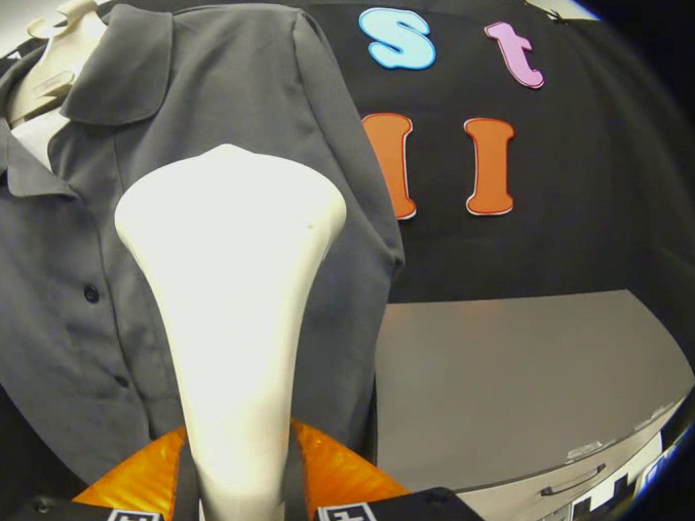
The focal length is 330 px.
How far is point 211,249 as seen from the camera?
104mm

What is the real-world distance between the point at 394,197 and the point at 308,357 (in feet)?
2.178

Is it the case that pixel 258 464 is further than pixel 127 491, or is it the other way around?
pixel 258 464

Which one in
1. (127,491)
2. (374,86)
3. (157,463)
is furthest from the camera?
(374,86)

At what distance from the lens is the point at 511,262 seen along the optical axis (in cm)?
94.2

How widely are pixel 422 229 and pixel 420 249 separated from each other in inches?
2.50

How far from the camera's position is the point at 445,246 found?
0.888 metres

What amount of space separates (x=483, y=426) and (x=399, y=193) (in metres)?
0.658

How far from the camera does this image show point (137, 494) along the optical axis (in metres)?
0.058

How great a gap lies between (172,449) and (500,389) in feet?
1.110

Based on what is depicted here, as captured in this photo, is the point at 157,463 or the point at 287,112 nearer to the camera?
the point at 157,463

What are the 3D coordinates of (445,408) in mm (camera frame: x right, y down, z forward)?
(113, 166, 299)

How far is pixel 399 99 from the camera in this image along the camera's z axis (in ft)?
2.381

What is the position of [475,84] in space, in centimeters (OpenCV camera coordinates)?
(40.7, -54.0, 72.5)

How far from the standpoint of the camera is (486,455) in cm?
23.3

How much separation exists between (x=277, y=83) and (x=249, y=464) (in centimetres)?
23.5

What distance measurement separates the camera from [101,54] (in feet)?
0.426

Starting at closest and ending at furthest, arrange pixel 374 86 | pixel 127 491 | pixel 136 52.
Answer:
pixel 127 491 < pixel 136 52 < pixel 374 86

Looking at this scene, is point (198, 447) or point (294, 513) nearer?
point (294, 513)

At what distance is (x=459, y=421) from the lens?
11.02 inches

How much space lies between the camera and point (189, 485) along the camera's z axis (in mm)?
72

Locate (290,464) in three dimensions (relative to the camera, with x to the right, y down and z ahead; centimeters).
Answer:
(-1.4, 8.1, 9.4)

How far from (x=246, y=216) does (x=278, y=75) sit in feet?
0.458
